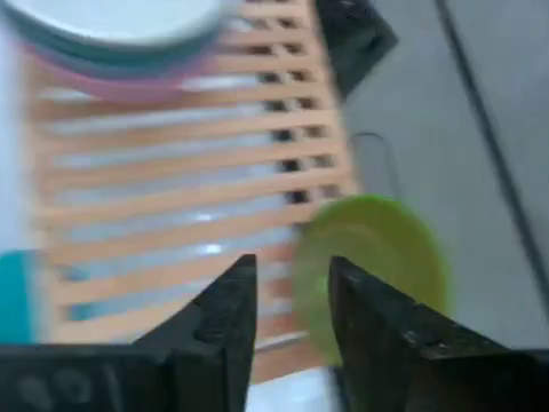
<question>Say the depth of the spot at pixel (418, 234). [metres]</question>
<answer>0.24 m</answer>
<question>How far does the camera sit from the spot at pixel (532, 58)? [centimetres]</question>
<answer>210 cm</answer>
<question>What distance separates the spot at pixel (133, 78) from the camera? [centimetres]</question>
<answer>20 cm</answer>
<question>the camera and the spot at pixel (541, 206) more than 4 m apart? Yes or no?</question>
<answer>no</answer>
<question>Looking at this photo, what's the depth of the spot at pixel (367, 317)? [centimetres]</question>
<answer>7 cm</answer>
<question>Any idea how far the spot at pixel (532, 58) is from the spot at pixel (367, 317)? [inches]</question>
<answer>103 in</answer>
